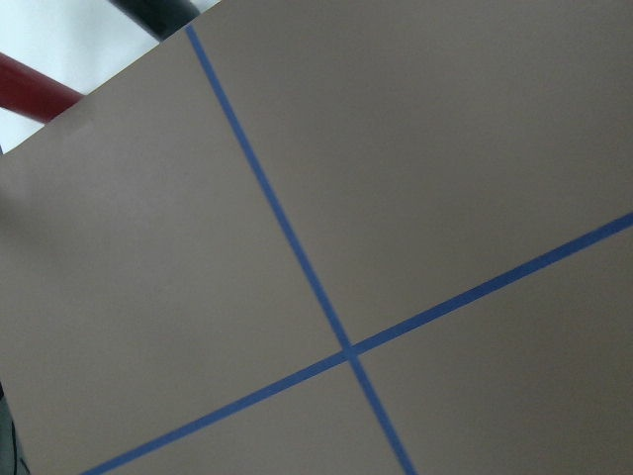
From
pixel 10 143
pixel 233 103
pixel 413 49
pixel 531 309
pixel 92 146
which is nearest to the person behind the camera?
pixel 531 309

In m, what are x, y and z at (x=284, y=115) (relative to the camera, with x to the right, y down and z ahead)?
(-0.033, -0.127, 0.467)

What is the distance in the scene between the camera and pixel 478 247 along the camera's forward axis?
399mm

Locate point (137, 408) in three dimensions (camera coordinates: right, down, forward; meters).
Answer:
(-0.185, 0.174, 0.476)

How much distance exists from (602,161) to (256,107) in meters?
0.323

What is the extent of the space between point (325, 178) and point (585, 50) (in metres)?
0.250

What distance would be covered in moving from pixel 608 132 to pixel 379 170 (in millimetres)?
192

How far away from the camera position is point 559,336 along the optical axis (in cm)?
37.4

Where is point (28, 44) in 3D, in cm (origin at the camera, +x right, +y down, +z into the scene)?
(-36.4, -24.7, 57.7)

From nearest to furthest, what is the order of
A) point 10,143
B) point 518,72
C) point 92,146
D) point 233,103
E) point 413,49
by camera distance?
point 518,72
point 413,49
point 233,103
point 92,146
point 10,143

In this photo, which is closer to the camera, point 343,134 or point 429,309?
point 429,309

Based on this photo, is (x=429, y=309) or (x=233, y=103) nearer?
(x=429, y=309)

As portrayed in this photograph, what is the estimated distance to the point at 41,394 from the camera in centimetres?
51.2

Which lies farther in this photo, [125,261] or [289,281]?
[125,261]

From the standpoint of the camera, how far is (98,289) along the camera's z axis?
505 millimetres

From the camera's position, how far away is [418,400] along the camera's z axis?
0.399m

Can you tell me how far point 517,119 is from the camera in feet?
1.320

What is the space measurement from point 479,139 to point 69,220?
447mm

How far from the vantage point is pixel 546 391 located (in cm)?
37.2

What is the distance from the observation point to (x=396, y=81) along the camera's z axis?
17.25 inches

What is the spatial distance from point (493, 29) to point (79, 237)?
0.478 meters

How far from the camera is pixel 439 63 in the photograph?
1.405ft

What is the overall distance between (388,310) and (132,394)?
28.3 cm
